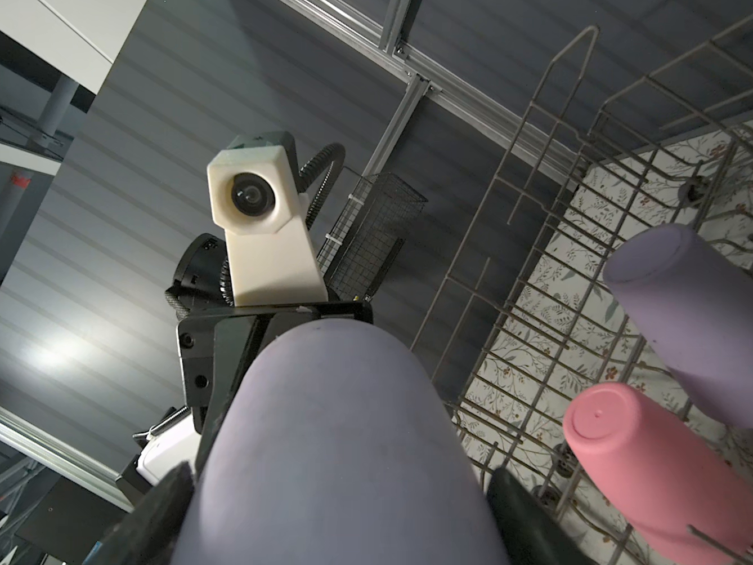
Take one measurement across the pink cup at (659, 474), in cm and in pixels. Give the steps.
True size ≈ 6.9 cm
Edges: (622, 512), (698, 437)
Size in the image = √((698 - 622)² + (512 - 437)²) = 107 px
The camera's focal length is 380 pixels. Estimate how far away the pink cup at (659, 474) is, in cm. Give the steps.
Distance from the camera = focal length · true size / size in the image = 380 · 6.9 / 107 = 24.5 cm
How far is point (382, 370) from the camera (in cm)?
9.9
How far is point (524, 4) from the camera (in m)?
0.529
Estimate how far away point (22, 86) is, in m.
2.197
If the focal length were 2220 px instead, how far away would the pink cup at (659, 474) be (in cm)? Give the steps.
Distance from the camera = focal length · true size / size in the image = 2220 · 6.9 / 107 = 143.2 cm
